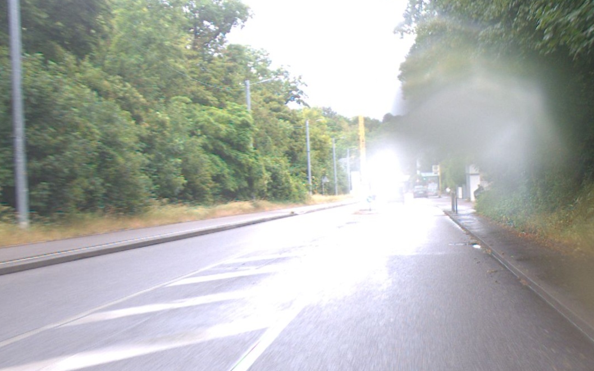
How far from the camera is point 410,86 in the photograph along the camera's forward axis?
170 ft

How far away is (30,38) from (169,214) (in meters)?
9.83

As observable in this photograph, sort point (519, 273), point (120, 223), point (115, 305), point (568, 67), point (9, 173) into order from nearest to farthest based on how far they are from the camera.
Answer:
point (115, 305) → point (519, 273) → point (568, 67) → point (9, 173) → point (120, 223)

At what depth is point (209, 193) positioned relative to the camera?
5029 centimetres

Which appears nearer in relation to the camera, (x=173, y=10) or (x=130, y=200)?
(x=130, y=200)

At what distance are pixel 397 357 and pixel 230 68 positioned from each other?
72.2 meters

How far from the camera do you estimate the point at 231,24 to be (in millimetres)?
78940

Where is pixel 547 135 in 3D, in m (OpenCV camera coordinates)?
(7.95, -1.51, 28.31)

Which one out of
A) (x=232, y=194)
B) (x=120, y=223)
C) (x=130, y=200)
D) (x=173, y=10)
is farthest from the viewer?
(x=232, y=194)

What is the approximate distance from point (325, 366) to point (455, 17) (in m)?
14.3

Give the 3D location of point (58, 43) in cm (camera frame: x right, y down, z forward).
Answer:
(-892, -507, 3475)

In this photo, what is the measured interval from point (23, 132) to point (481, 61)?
14087mm

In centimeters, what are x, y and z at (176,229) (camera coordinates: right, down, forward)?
(-439, 153, 3360)

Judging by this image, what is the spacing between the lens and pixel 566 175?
27435mm

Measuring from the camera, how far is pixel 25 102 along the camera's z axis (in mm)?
26993

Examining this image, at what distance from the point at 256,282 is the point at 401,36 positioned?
39973mm

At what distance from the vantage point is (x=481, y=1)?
21.0 meters

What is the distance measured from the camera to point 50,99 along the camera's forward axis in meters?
27.8

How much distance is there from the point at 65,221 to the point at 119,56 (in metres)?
22.9

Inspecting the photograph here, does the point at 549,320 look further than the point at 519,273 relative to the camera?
No

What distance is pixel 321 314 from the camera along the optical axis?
36.3 feet

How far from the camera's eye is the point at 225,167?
2205 inches
